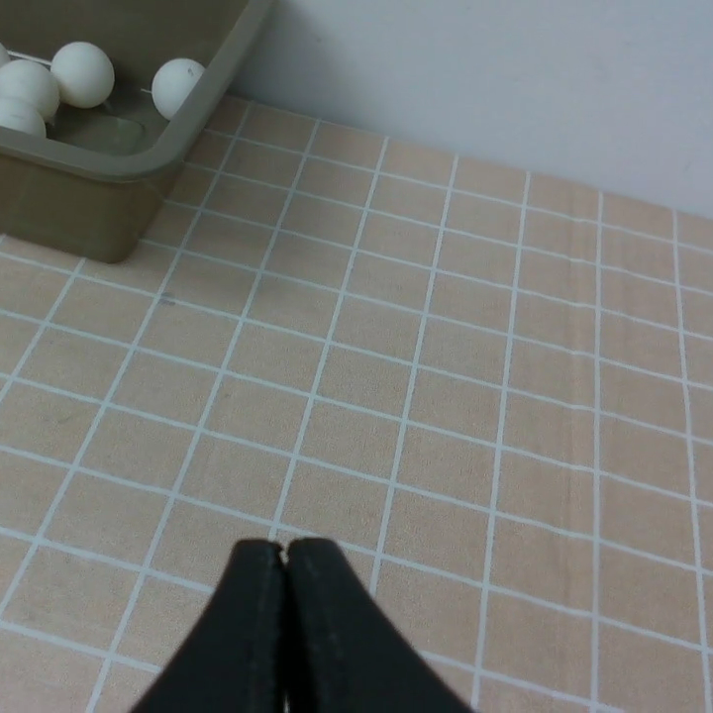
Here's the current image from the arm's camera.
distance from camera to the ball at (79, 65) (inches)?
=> 22.0 inches
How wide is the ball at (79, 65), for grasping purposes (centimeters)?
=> 3.6 centimeters
